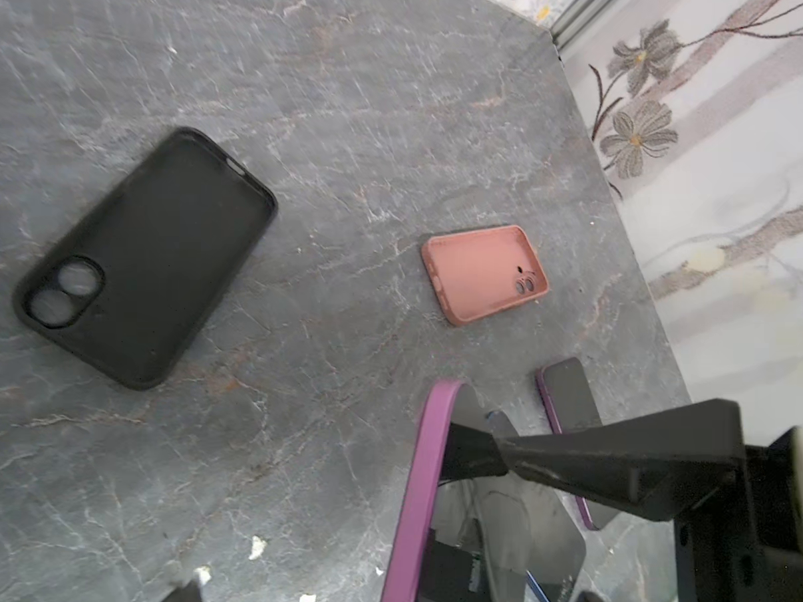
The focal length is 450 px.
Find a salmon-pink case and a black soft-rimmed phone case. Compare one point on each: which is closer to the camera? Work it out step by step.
Salmon-pink case: at (484, 266), depth ~ 42.2 cm
Black soft-rimmed phone case: at (169, 235), depth ~ 26.0 cm
Depths: 26.0 < 42.2
Answer: black soft-rimmed phone case
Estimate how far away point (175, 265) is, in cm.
25.8
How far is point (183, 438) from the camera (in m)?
0.236
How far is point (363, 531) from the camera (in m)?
0.279
